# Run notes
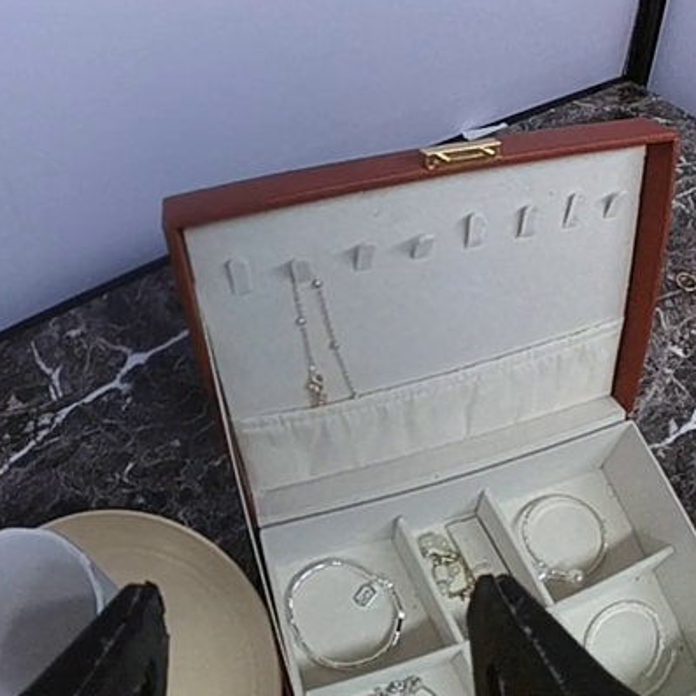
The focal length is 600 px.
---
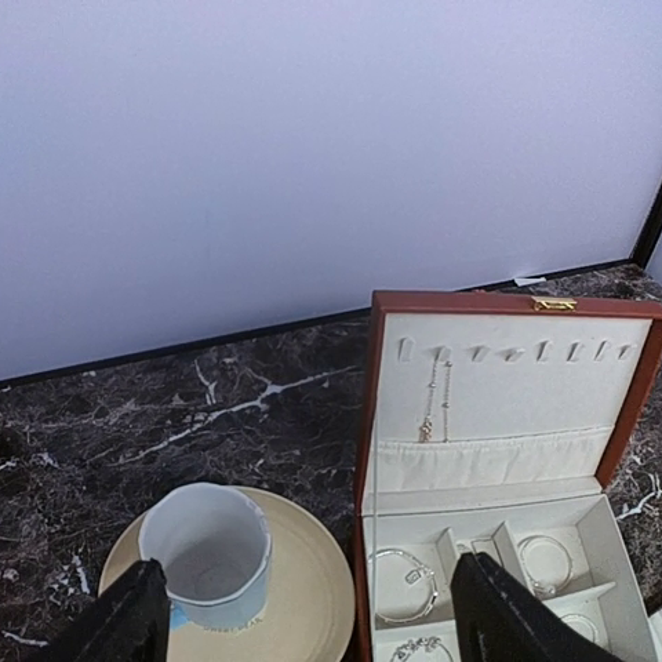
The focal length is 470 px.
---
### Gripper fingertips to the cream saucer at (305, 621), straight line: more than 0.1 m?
Yes.

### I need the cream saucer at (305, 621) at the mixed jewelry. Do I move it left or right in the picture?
Right.

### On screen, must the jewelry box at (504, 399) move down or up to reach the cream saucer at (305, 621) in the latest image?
Down.

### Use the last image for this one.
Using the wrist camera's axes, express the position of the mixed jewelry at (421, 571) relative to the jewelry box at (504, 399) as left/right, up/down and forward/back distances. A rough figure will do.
Left by 0.05 m, then down by 0.15 m, then forward by 0.03 m.

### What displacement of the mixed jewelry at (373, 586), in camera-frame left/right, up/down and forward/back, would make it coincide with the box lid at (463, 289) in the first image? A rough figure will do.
Right by 0.03 m, then up by 0.17 m, then back by 0.04 m.

